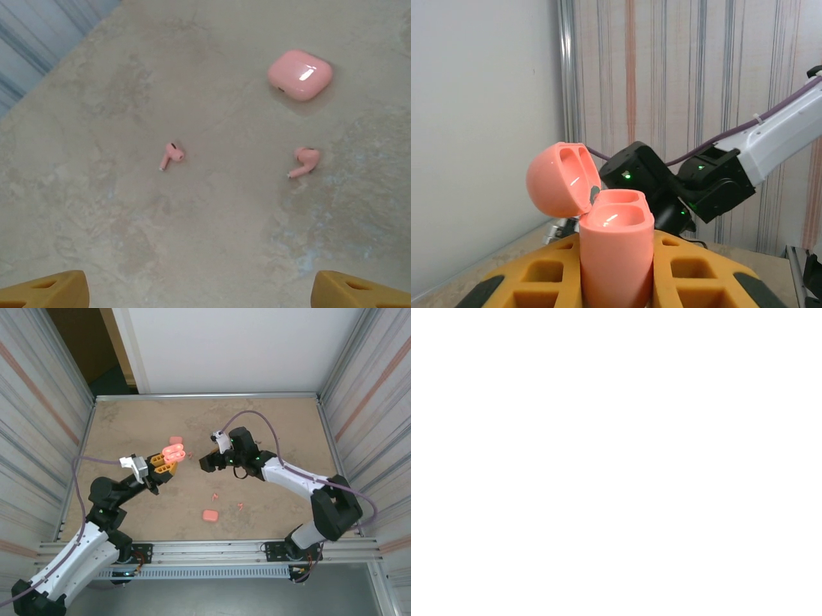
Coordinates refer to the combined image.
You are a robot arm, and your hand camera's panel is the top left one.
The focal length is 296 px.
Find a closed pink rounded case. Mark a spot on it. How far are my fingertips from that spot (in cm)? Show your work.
Where the fingertips would meet: pixel (199, 284), depth ≈ 9.4 cm
Closed pink rounded case: pixel (300, 74), depth ≈ 28.3 cm
Ahead = object depth − fingertip depth = 28.3 − 9.4 = 18.9 cm
Right of the fingertips ≈ 9.8 cm
Down from the fingertips ≈ -13.3 cm
Total distance = √(ahead² + right² + down²) = √(18.9² + 9.8² + (-13.3)²) = 25.1 cm
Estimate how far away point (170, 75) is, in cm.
39.3
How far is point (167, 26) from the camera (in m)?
0.45
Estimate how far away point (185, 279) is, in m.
0.26
